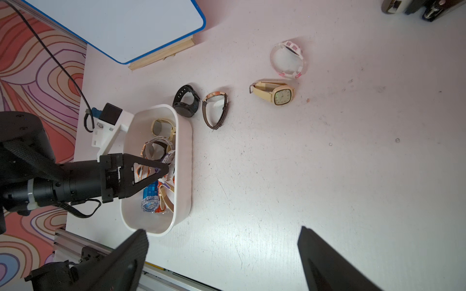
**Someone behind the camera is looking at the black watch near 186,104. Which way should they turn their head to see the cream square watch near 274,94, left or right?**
Right

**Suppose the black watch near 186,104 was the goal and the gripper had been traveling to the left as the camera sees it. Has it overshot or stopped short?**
Stopped short

